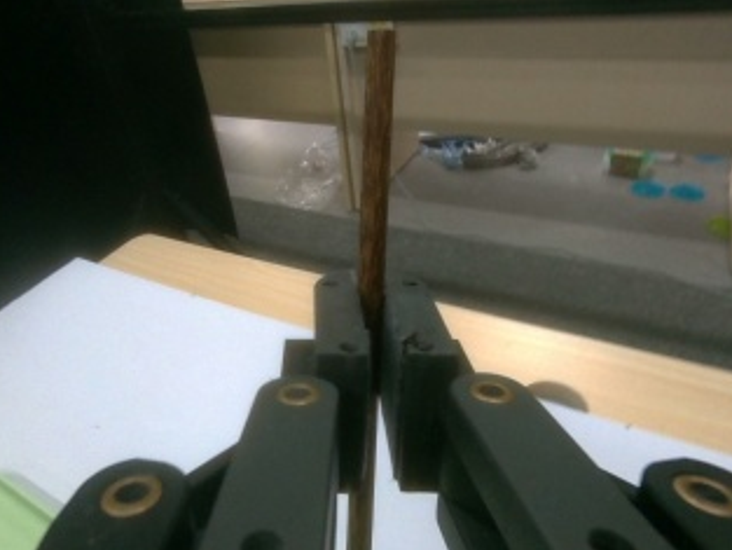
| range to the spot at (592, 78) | 131.6 cm |
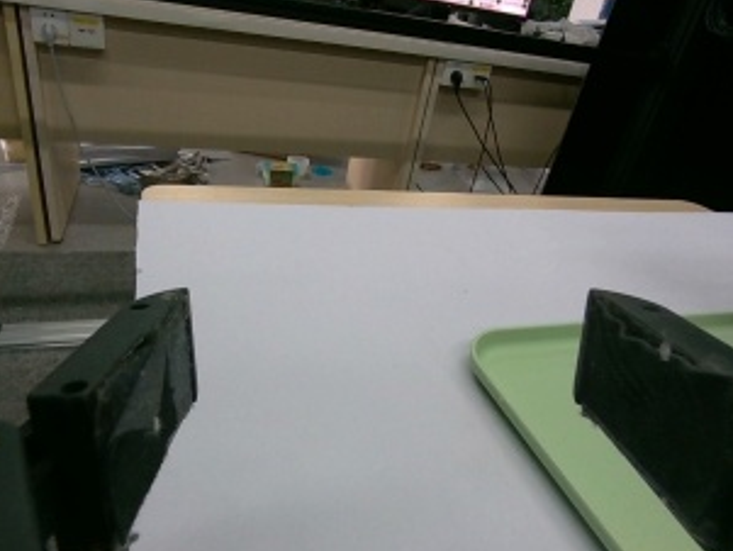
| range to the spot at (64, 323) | 133.4 cm |
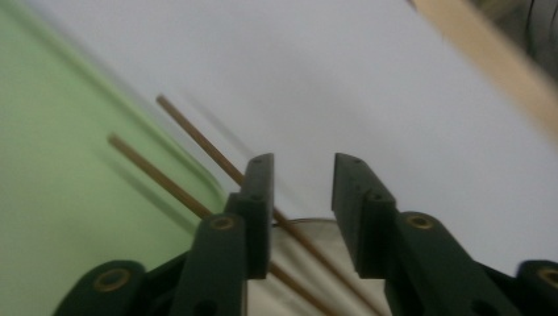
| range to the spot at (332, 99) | 19.8 cm |
